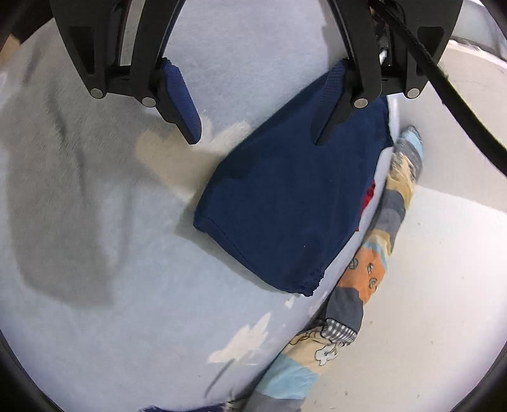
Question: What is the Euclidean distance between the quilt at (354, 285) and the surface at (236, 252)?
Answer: 518 millimetres

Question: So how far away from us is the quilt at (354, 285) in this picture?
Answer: 490 millimetres

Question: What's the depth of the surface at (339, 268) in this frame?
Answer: 499 millimetres

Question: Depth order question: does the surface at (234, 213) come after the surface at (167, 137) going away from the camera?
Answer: Yes

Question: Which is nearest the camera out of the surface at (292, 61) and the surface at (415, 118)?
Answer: The surface at (292, 61)

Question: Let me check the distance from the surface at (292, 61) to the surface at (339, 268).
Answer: 531 millimetres

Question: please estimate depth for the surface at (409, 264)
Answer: 852 millimetres

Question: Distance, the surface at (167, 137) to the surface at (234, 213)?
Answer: 68 millimetres

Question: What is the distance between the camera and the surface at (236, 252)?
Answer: 150 millimetres

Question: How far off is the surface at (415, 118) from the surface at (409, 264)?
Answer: 906 millimetres

